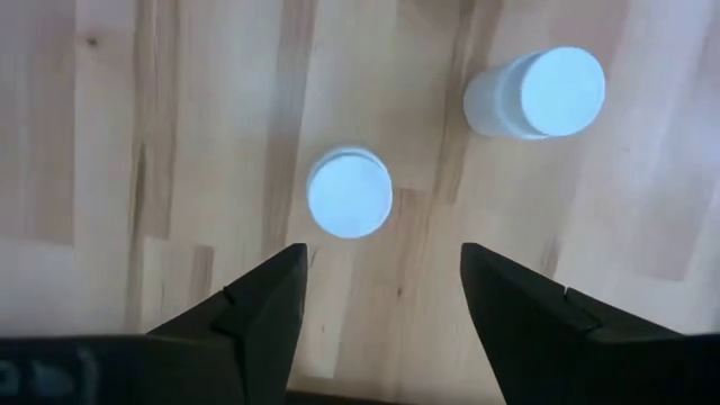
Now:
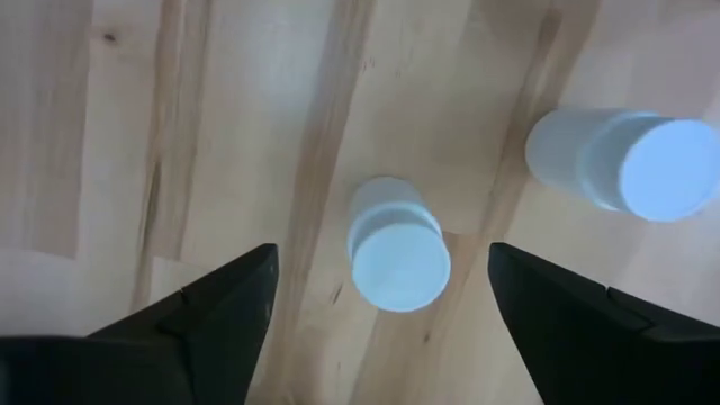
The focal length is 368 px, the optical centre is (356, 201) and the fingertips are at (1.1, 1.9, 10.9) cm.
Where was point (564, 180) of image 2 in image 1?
[489, 121]
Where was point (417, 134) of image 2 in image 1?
[369, 103]
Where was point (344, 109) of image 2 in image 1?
[302, 87]
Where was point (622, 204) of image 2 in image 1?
[529, 125]
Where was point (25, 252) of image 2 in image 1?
[24, 244]
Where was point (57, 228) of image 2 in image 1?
[54, 220]
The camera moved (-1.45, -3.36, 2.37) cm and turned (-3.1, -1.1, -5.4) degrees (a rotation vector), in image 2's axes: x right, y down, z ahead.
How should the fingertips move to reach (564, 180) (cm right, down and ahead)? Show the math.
In image 1: (489, 121)
Lens distortion: small
Without the rotation = (489, 121) rotated by (3.1, 1.1, 5.4) degrees = (507, 113)
Shift in y = 113 - 180 = -67 px
Pixels from centre = 113 - 201 = -88 px
Depth = (focal length * move down - pixels from centre * move ahead) / shift = (368 * (-3.36) - (-88) * 2.37) / (-67) = (-1236.48 - (-208.56)) / (-67) = -1027.92 / (-67) = 15.3 cm
Right of the camera = (x - centre x) * depth / focal length = (564 - 356) * 15.3 / 368 = 8.6 cm
Down from the camera = (y - centre y) * depth / focal length = (180 - 201) * 15.3 / 368 = -0.9 cm
From the fingertips = (right, down, depth) - fingertips = (8.6, -0.9, 15.3) - (1.1, 1.9, 10.9) = (7.5, -2.8, 4.4) cm
Is that point where the fingertips would close? no
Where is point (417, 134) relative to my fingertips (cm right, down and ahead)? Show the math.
In image 1: (369, 103)
Lens distortion: small
Without the rotation = (369, 103) rotated by (3.1, 1.1, 5.4) degrees = (387, 83)
Shift in y = 83 - 134 = -51 px
Pixels from centre = 83 - 201 = -118 px
Depth = (focal length * move down - pixels from centre * move ahead) / shift = (368 * (-3.36) - (-118) * 2.37) / (-51) = (-1236.48 - (-279.66)) / (-51) = -956.82 / (-51) = 18.8 cm
Right of the camera = (x - centre x) * depth / focal length = (417 - 356) * 18.8 / 368 = 3.1 cm
Down from the camera = (y - centre y) * depth / focal length = (134 - 201) * 18.8 / 368 = -3.4 cm
From the fingertips = (right, down, depth) - fingertips = (3.1, -3.4, 18.8) - (1.1, 1.9, 10.9) = (2.0, -5.3, 7.9) cm
Is that point where the fingertips would close? no
